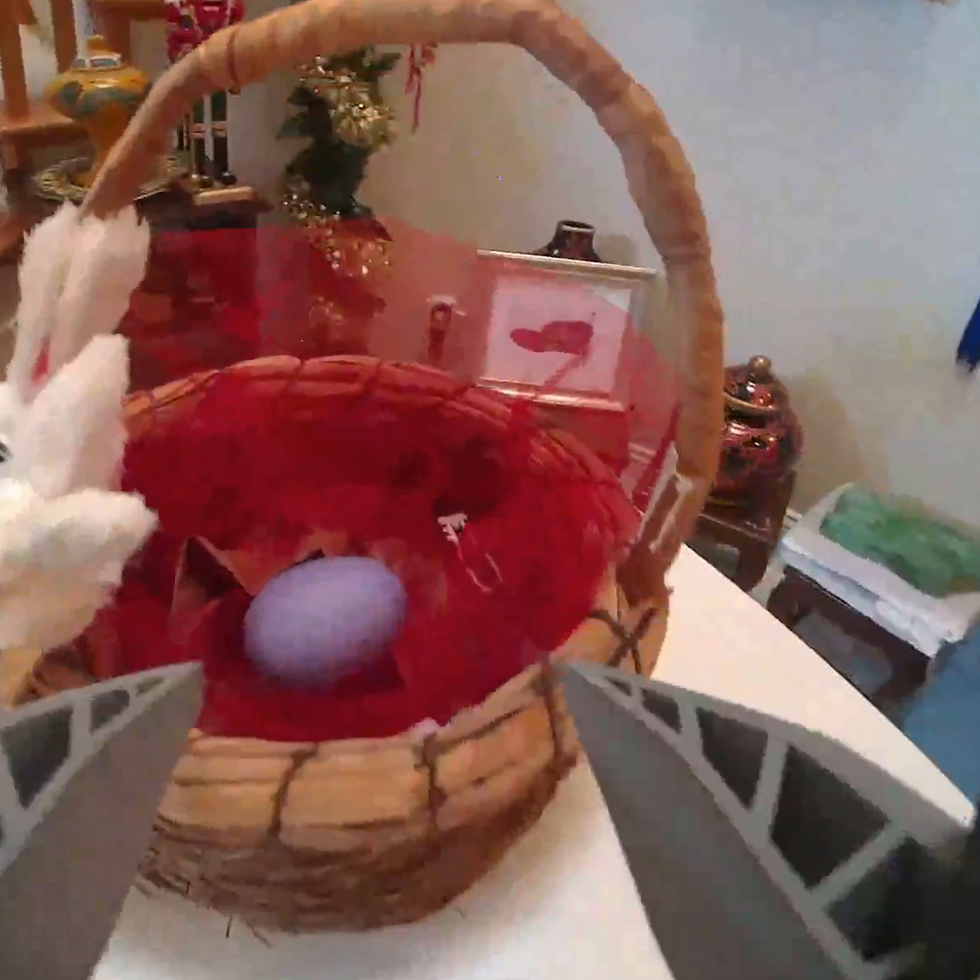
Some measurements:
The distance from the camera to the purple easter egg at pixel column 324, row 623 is 242 mm.
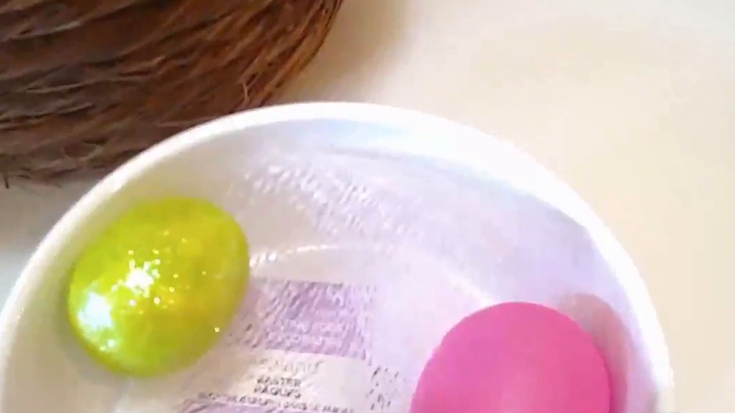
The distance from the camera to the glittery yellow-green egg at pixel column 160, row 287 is 141 mm.
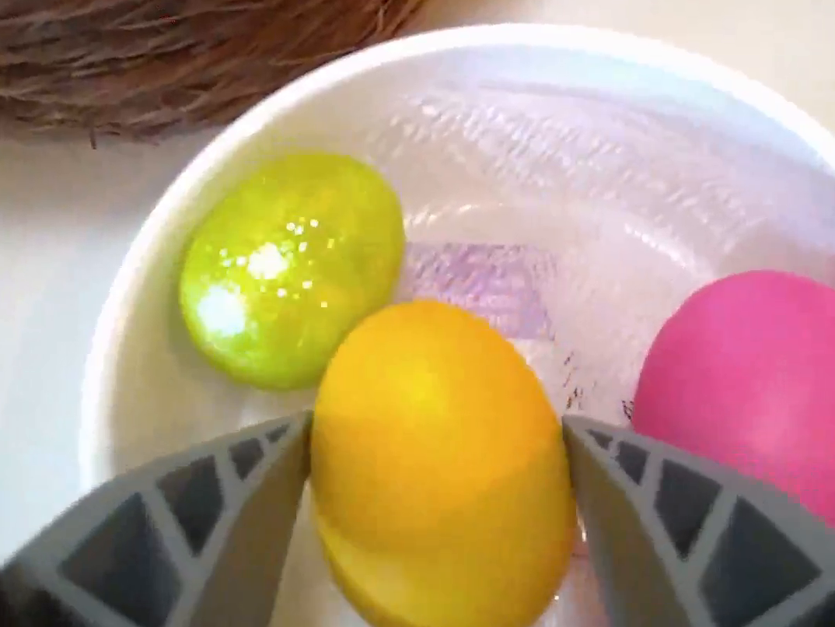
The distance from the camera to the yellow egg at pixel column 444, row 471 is 105 mm.
